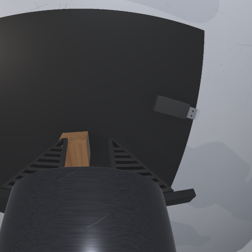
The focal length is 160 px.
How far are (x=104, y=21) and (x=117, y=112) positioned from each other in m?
0.090

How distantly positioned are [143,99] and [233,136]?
0.503 feet

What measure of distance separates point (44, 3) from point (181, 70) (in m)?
0.153

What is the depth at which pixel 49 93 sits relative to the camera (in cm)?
14.2

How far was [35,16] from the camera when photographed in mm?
111

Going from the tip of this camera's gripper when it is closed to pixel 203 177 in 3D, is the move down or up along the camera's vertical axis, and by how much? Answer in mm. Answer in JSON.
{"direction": "down", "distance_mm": 64}

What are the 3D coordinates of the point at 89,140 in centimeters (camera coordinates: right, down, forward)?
(-3.9, 1.5, 16.7)

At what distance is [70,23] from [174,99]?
0.126 metres

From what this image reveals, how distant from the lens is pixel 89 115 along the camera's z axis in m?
0.157

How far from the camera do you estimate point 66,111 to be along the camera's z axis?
0.151 meters

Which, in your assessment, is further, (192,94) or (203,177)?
(203,177)

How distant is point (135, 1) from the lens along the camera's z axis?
0.407ft

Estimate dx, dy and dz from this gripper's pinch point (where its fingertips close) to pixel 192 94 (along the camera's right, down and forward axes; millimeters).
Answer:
(104, -44, 50)

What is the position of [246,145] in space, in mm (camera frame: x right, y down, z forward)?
(203, 30, 214)

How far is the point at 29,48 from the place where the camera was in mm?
122

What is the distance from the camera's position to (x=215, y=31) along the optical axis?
0.477 ft

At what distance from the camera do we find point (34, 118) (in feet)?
0.486

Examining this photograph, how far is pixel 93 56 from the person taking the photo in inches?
5.40

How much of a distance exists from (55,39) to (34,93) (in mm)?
58

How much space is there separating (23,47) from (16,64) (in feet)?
0.061

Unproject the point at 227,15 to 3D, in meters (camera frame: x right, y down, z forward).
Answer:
(0.135, -0.131, 0.139)
